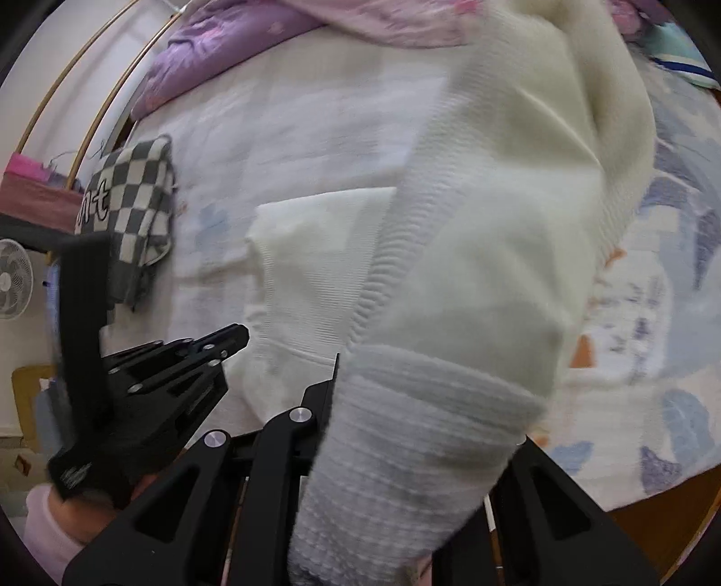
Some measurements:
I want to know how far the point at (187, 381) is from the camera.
99 mm
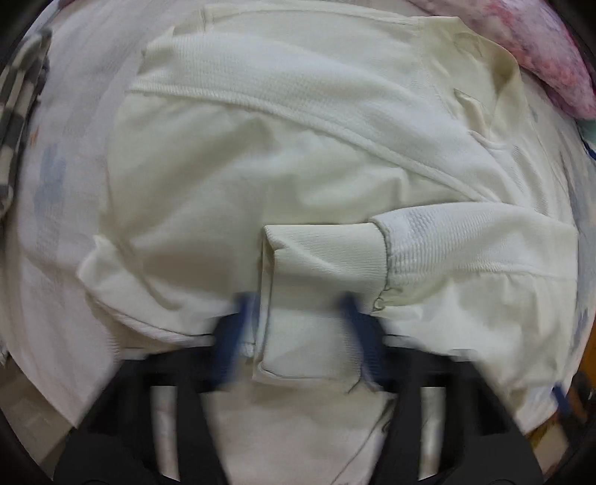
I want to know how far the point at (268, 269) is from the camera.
107 mm
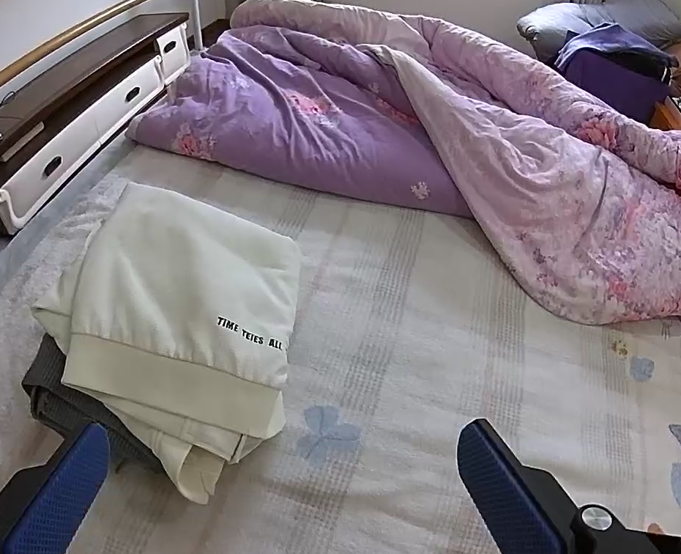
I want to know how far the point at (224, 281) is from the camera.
526 mm
